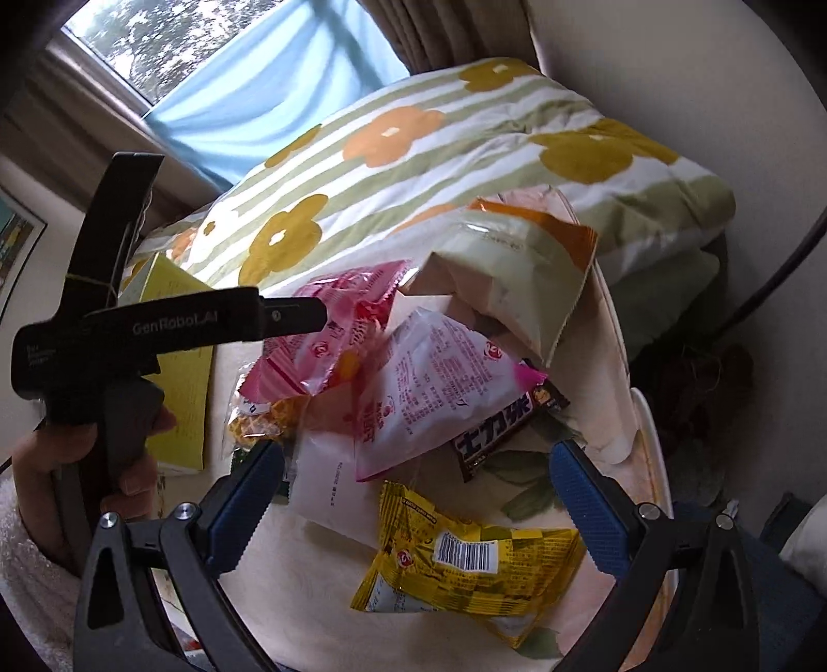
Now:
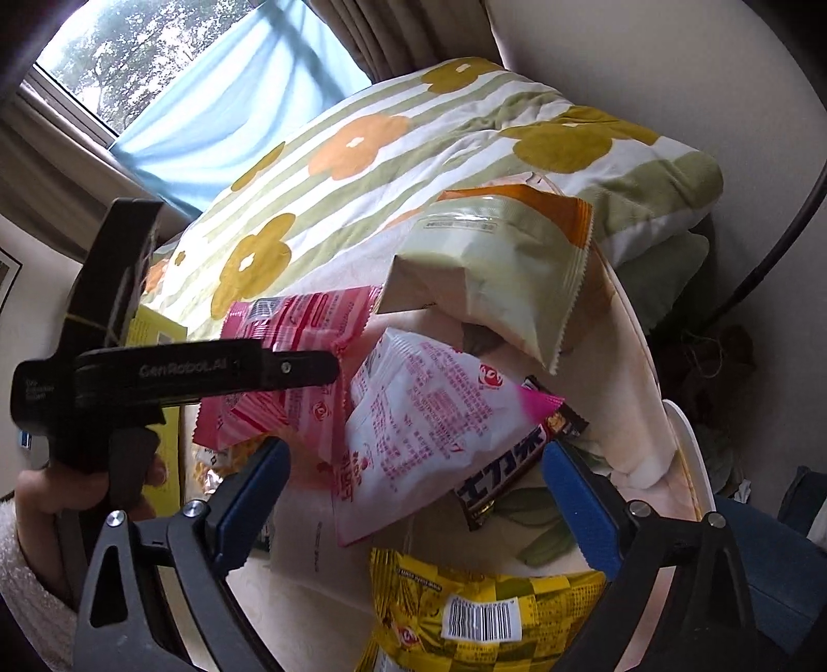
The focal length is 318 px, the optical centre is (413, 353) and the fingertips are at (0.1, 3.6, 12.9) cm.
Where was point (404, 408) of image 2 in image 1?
[424, 368]
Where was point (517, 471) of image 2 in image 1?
[507, 432]
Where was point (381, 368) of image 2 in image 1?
[408, 337]
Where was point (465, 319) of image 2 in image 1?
[482, 311]
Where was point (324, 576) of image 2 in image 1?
[337, 512]
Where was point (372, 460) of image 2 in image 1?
[394, 408]
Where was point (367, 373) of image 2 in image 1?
[394, 340]
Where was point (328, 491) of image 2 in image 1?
[351, 436]
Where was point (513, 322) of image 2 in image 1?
[524, 325]
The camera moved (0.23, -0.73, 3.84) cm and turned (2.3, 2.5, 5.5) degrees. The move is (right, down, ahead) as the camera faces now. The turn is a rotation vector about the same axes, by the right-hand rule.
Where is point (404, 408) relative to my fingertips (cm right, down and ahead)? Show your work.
Same point in image 1: (424, 368)
Lens distortion: small
Corrected for the turn = (424, 368) rotated by (-2.3, -2.5, -5.5) degrees = (412, 380)
Parallax in y = 380 − 408 = -28 px
Pixels from centre = 380 − 353 = 27 px
Depth = (focal length × move down − pixels from centre × move ahead) ÷ parallax = (318 × (-0.73) − 27 × 3.84) ÷ (-28) = (-232.14 − 103.68) ÷ (-28) = -335.82 ÷ (-28) = 12.0 cm
Right of the camera = (x − centre x) × depth ÷ focal length = (404 − 413) × 12.0 ÷ 318 = -0.3 cm
Down from the camera = (y − centre y) × depth ÷ focal length = (408 − 353) × 12.0 ÷ 318 = 2.1 cm
From the fingertips = (right, down, depth) − fingertips = (-0.3, 2.1, 12.0) − (0.1, 3.6, 12.9) = (-0.4, -1.5, -0.9) cm
Is that point where the fingertips would close? maybe
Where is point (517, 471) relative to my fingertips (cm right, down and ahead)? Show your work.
Same point in image 1: (507, 432)
Lens distortion: too large to triangulate
Depth ≈ 13.3 cm
Right of the camera ≈ 4.8 cm
Down from the camera ≈ 5.4 cm
From the fingertips = (right, down, depth) − fingertips = (4.8, 5.4, 13.3) − (0.1, 3.6, 12.9) = (4.7, 1.8, 0.4) cm
Is that point where the fingertips would close? maybe
